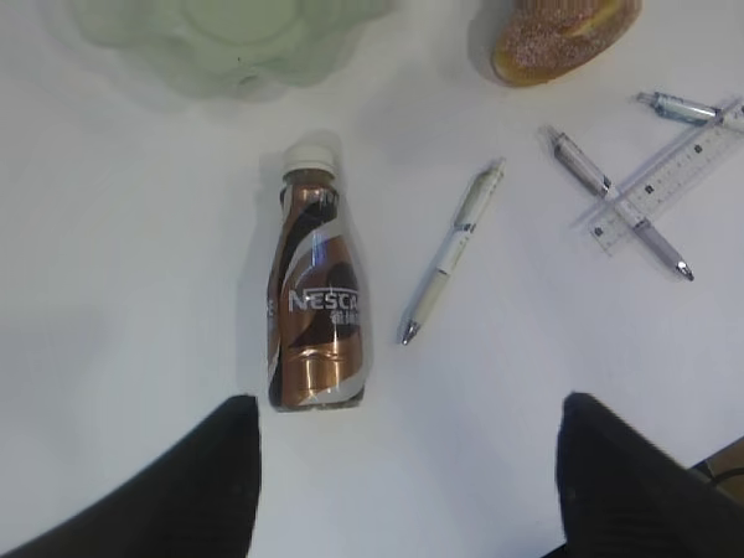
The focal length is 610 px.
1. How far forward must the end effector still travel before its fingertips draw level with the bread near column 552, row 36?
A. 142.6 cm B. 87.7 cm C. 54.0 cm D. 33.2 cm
D
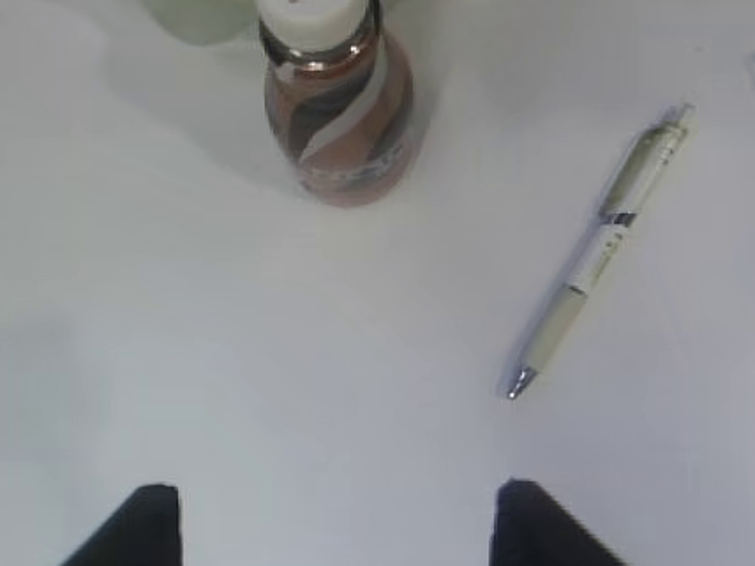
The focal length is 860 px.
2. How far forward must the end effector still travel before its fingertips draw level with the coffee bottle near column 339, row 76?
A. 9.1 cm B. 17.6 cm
B
